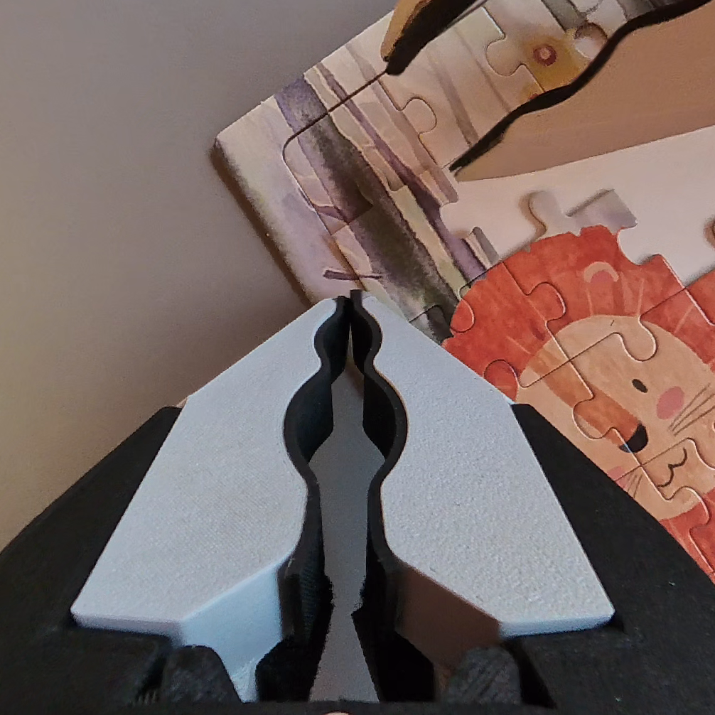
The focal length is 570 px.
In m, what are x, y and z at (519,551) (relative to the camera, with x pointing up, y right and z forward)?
(-0.024, 0.020, 0.072)

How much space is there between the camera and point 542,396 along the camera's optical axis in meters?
0.151

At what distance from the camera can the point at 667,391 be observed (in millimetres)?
146

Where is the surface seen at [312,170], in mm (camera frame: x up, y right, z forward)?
(53, -13, 161)

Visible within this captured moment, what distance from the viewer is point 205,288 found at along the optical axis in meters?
0.164

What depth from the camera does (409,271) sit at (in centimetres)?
15.5

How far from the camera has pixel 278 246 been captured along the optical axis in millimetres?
161

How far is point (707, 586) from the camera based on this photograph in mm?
68

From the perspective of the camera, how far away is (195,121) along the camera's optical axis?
0.544 ft

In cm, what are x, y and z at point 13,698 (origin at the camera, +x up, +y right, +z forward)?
(-3.4, -3.5, 5.8)

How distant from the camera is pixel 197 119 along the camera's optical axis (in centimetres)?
16.6

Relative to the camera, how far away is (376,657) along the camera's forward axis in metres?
0.153
